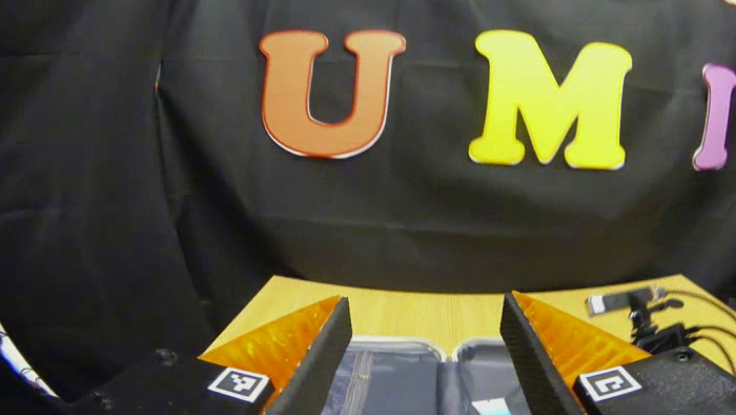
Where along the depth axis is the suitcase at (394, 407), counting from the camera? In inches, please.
14.6

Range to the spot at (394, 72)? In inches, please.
23.2

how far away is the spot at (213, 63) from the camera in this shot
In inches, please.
24.2

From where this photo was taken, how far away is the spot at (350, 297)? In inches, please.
27.3

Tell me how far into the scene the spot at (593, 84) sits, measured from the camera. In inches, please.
19.5

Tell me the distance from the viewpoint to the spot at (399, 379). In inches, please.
16.7

